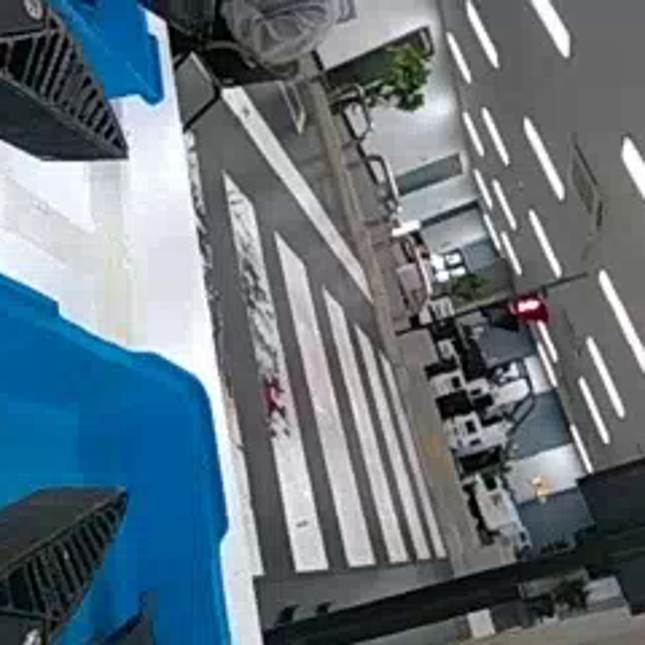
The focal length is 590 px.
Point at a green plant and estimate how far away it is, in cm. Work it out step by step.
Location: (396, 90)
Endpoints: (394, 106), (409, 46)
Size in pixels = sqrt((409 - 394)^2 + (106 - 46)^2) = 62 px
Real size: about 79.4 cm
Distance = focal length * real size / size in pixels = 590 * 79.4 / 62 = 755.6 cm
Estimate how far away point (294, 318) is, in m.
3.806
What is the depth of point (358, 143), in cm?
812.0
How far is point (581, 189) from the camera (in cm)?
611.2
